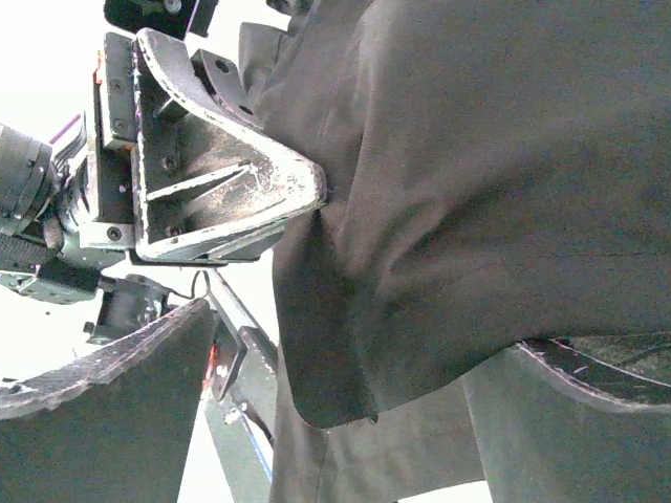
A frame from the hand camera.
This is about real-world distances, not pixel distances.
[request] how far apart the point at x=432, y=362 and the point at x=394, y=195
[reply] 50 mm.
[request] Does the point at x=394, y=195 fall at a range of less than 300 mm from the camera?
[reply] Yes.
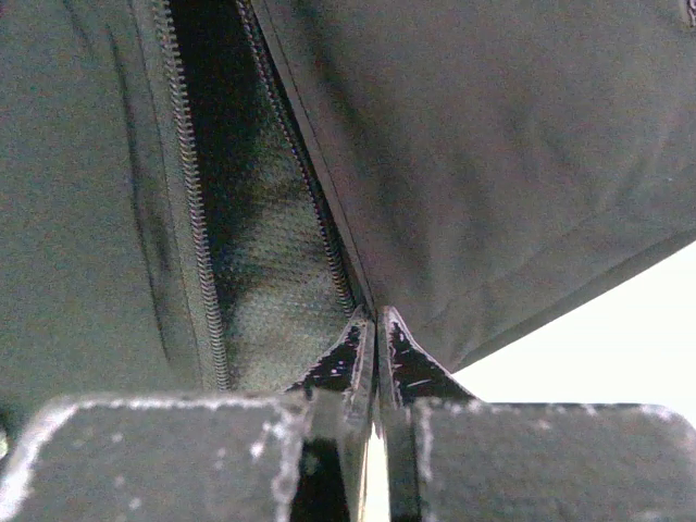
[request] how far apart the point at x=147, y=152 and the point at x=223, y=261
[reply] 44 mm.
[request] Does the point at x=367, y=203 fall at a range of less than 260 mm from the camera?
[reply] Yes.
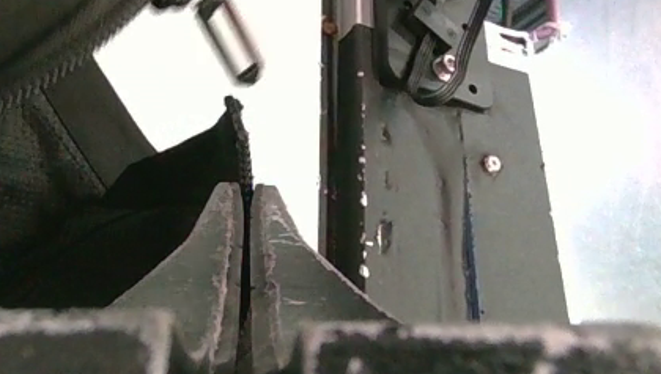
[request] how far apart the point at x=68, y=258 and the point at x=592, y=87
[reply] 348 mm.
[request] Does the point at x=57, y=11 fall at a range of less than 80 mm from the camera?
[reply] No.
